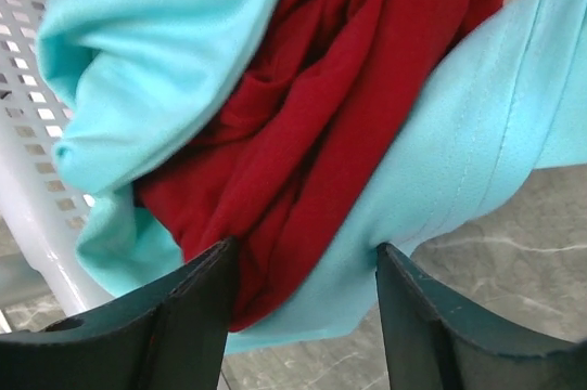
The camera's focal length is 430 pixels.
left or right of the jaws: the white basket @ (22, 116) left
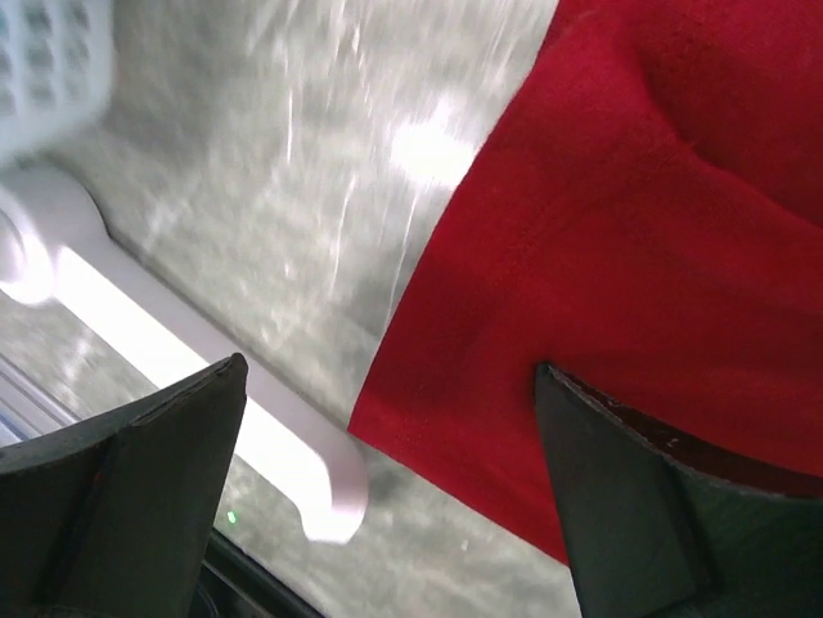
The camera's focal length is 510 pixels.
left or right of the jaws: the red cloth @ (626, 238) right
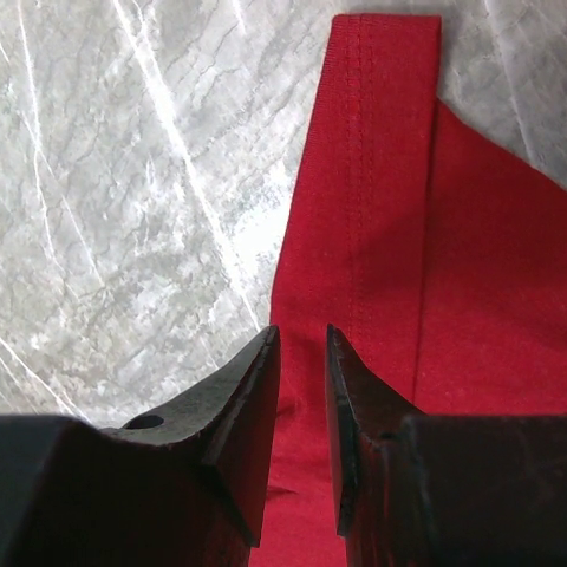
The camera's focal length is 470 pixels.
left or right of the jaws: the red cloth @ (482, 289) right
